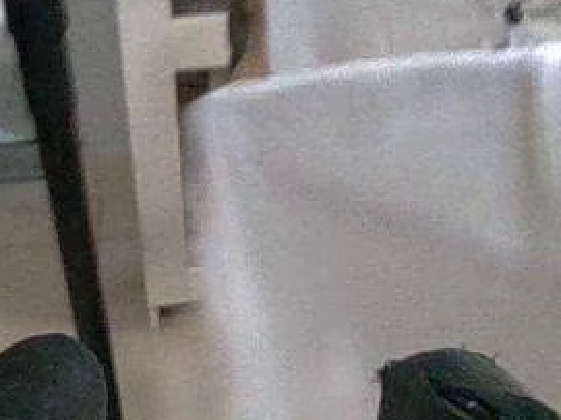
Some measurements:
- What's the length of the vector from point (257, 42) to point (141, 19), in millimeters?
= 441
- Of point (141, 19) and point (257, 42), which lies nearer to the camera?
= point (257, 42)
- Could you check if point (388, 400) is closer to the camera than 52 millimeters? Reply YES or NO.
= NO.
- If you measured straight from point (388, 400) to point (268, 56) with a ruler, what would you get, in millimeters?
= 501
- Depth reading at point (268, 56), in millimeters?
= 597
